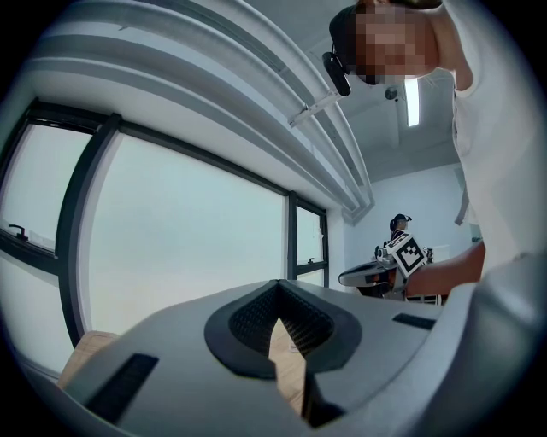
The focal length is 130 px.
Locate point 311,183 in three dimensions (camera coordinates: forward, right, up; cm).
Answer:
(129.5, 37.8, 35.3)

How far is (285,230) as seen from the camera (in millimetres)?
1415

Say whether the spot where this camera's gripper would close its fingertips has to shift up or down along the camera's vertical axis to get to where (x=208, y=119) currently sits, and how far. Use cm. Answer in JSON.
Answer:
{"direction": "up", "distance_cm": 60.1}

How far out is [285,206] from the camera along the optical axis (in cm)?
147.8

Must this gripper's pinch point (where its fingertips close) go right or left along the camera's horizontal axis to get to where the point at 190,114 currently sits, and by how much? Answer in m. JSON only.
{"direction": "left", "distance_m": 0.471}

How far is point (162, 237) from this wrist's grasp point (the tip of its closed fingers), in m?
0.852

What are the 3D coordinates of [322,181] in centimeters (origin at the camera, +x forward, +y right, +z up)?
(157.5, 60.9, 46.9)

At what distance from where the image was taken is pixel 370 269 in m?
0.238

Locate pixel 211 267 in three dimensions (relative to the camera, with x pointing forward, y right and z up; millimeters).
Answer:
(813, -441, -347)

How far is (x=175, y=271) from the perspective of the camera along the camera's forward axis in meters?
0.640

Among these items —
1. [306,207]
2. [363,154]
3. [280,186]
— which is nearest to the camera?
[280,186]

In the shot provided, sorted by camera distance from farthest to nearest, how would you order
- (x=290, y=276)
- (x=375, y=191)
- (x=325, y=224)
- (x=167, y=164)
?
(x=375, y=191), (x=325, y=224), (x=290, y=276), (x=167, y=164)

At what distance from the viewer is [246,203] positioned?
1122 mm

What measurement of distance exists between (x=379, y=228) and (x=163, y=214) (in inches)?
127.04

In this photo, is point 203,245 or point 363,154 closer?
point 203,245

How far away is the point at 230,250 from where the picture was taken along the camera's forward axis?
3.084ft

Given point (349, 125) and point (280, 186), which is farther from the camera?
point (349, 125)

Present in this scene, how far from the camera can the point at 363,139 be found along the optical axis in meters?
2.209

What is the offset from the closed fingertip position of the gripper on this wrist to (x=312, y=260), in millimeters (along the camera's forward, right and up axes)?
(1588, 504, -541)

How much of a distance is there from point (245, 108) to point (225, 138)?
0.277 m

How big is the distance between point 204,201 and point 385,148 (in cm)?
375.5

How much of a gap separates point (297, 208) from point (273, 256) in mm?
665

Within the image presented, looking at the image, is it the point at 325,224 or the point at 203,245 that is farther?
the point at 325,224

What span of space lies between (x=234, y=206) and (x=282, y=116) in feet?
2.578

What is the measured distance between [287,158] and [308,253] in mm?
1212

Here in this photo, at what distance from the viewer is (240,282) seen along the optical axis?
949 millimetres

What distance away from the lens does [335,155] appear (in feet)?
3.693
